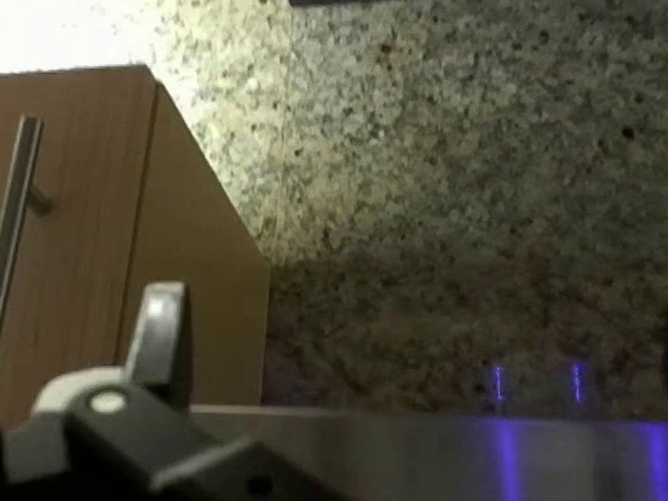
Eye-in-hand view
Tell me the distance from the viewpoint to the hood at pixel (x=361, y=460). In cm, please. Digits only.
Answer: 23.7
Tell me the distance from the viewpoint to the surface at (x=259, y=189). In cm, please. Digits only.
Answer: 76.2
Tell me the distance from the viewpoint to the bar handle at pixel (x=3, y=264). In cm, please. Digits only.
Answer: 43.0
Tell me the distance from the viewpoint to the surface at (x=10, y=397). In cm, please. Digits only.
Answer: 41.9
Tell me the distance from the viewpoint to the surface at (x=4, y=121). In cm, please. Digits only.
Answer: 48.7
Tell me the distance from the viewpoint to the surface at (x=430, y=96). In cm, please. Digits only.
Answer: 77.6
